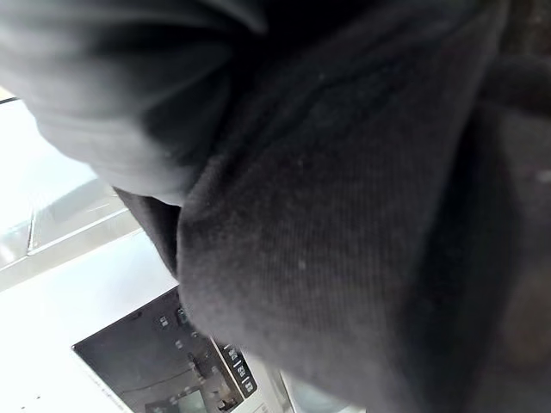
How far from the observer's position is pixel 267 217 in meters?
0.052

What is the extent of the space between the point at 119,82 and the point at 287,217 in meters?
0.033

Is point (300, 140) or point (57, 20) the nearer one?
point (57, 20)

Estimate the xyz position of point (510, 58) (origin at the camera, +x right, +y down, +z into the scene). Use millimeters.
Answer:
(40, -26, 44)

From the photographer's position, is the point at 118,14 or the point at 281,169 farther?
the point at 281,169

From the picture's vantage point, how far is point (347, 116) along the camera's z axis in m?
0.049

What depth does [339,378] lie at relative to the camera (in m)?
0.046

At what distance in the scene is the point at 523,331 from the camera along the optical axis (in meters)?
0.037

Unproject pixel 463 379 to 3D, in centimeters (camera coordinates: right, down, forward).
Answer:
(3.0, 2.4, 4.0)

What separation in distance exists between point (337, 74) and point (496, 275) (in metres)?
0.041

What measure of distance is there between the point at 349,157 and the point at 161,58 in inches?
1.29

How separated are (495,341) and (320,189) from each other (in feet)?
0.111

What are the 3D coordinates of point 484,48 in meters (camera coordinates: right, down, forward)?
(0.036, -0.028, 0.044)

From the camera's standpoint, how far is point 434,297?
4.2 centimetres

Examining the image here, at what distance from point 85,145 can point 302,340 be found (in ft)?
0.173

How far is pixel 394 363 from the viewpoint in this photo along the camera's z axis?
41 mm

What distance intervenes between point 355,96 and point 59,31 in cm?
4.4

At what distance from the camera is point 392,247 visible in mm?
42

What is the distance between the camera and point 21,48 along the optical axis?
0.034 meters

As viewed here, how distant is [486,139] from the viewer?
0.136ft
